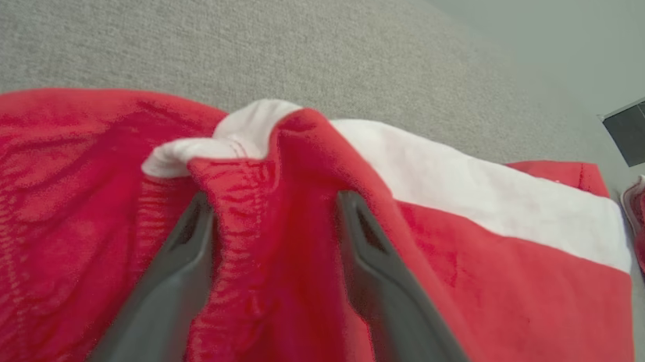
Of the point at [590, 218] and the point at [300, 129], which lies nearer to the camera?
point at [300, 129]
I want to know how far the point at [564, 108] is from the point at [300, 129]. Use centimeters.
44.7
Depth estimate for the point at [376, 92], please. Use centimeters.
21.6
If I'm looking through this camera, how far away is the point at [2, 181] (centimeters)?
7.0
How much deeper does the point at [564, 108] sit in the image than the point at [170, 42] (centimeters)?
30.9
